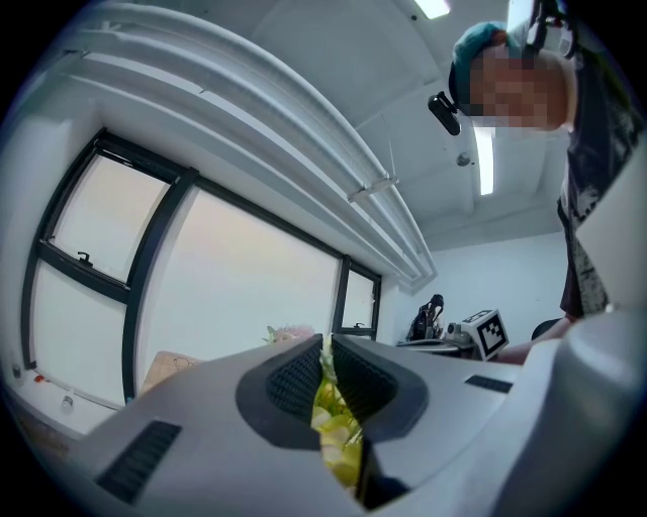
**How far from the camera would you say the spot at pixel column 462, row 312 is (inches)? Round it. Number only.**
82

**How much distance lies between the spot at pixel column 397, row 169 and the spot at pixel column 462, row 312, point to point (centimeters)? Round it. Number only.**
271

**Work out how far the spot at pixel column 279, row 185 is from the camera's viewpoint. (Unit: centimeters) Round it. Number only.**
94

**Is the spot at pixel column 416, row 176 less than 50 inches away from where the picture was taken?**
no

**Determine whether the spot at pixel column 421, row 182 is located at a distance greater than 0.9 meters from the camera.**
yes

